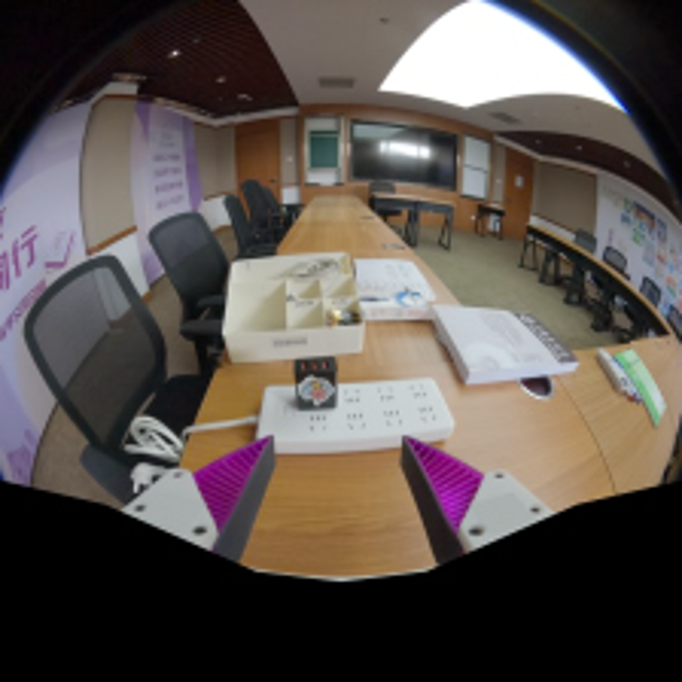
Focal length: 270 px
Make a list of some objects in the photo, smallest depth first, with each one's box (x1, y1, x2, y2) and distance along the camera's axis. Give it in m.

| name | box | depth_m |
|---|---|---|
| small black box | [295, 356, 338, 411] | 0.267 |
| white power strip | [256, 378, 454, 454] | 0.284 |
| white book | [432, 304, 578, 384] | 0.397 |
| white cardboard box | [222, 253, 365, 362] | 0.445 |
| white book | [353, 259, 435, 320] | 0.605 |
| black mesh office chair | [149, 213, 228, 374] | 0.983 |
| black mesh office chair | [225, 195, 277, 259] | 1.509 |
| black mesh office chair | [241, 180, 286, 244] | 2.091 |
| wooden door | [234, 119, 280, 201] | 3.903 |
| black mesh office chair | [368, 180, 402, 222] | 4.006 |
| large black television | [350, 122, 457, 192] | 4.156 |
| wooden door | [502, 149, 533, 241] | 4.240 |

